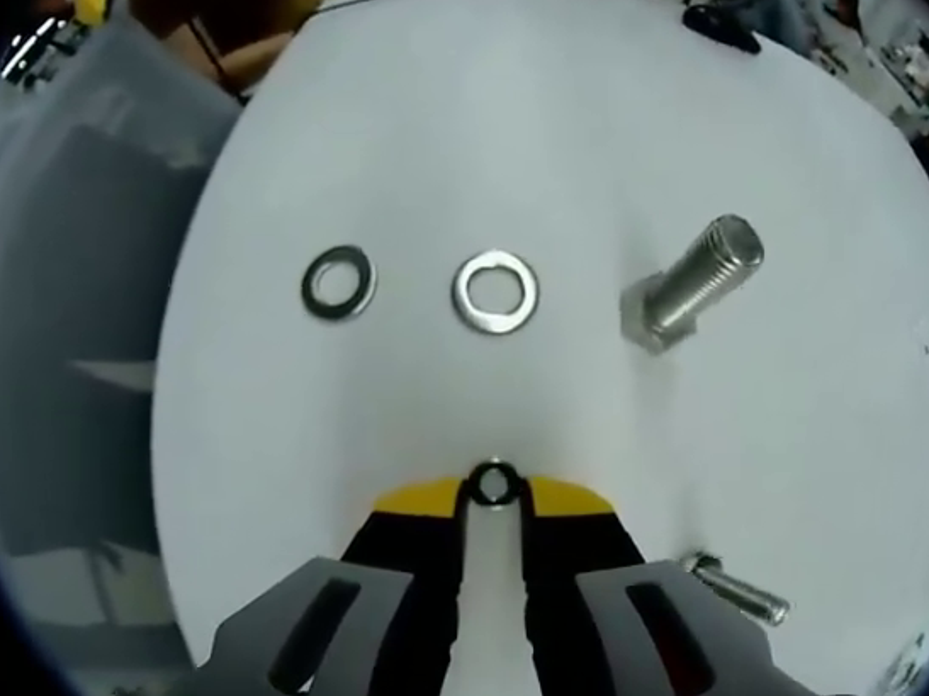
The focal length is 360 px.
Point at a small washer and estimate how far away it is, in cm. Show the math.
Location: (486, 321)
Edges: (457, 311), (533, 273)
Span in the image = sqrt((533 - 457)^2 + (311 - 273)^2) = 85 px
Real span: about 3.4 cm
Depth = focal length * real span / span in the image = 360 * 3.4 / 85 = 14.4 cm
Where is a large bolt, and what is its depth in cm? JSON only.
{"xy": [663, 304], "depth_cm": 11.6}
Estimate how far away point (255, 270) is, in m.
0.151
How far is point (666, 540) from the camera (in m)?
0.109
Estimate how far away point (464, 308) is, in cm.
14.1
